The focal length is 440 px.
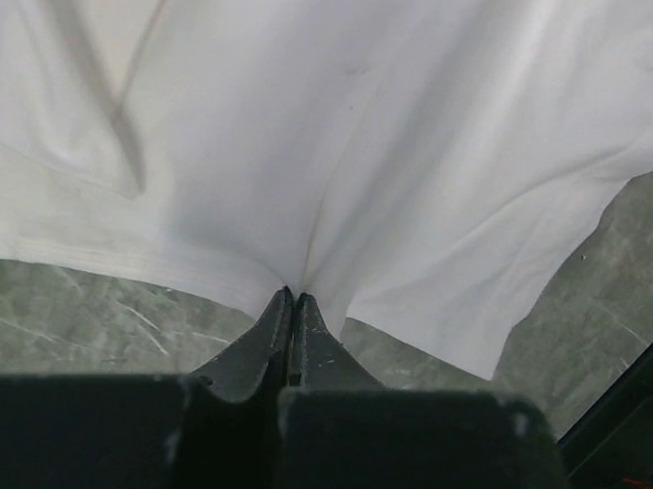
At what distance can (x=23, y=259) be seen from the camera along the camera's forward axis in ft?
0.679

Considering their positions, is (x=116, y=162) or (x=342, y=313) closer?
(x=116, y=162)

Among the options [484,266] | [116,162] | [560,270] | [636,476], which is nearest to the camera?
[116,162]

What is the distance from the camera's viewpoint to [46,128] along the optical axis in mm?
181

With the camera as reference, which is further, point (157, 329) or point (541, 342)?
point (541, 342)

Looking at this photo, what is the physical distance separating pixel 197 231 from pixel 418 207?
107 millimetres

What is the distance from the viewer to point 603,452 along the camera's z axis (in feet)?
0.937

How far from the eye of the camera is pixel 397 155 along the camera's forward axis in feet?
0.669

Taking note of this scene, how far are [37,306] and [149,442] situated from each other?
0.766ft

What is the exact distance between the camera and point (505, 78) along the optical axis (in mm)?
199

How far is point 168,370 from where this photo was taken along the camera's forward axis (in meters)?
0.239

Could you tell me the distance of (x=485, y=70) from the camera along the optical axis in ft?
0.648

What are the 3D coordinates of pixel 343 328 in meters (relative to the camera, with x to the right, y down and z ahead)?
(0.009, 0.047, 0.243)

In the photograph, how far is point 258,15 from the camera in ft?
0.594

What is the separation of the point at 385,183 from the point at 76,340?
0.182m

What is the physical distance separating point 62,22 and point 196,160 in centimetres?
7.4

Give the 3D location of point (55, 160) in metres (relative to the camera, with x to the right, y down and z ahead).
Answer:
(-0.118, -0.036, 0.185)

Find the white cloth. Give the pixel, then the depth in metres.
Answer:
(328, 148), 0.205 metres
